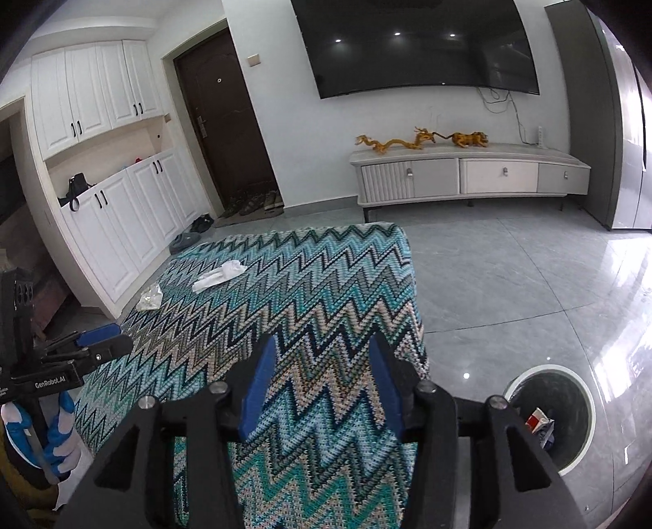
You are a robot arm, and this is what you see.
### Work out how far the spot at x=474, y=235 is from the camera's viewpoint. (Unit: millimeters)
1183 millimetres

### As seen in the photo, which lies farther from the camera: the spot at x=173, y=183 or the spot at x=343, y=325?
The spot at x=173, y=183

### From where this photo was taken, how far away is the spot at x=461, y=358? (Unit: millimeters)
670 millimetres

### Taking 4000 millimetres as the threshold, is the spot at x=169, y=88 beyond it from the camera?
No

